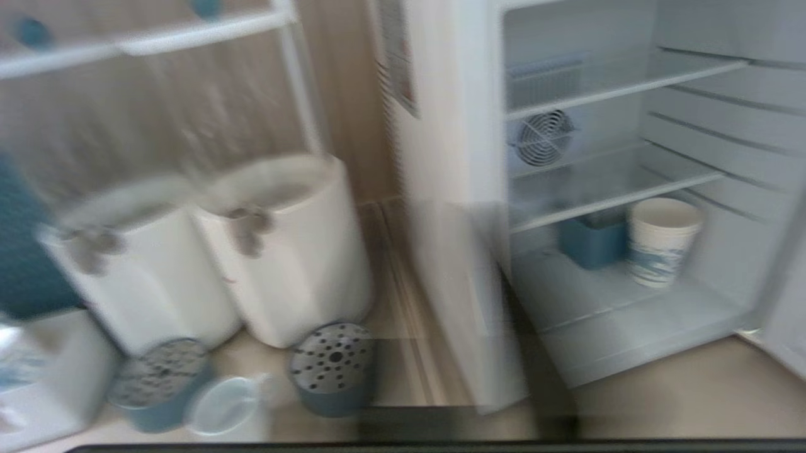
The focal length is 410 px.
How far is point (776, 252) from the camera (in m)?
0.432
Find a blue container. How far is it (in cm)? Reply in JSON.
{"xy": [594, 246], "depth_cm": 54.2}
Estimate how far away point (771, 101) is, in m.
0.392
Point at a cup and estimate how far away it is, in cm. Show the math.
Location: (664, 219)
Endpoints: (649, 286), (671, 198)
Size in the image = √((671 - 649)² + (286 - 198)²) = 91 px
True size ≈ 11.6 cm
Distance from the camera = focal length × true size / size in the image = 410 × 11.6 / 91 = 52.3 cm
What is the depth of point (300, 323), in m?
0.574
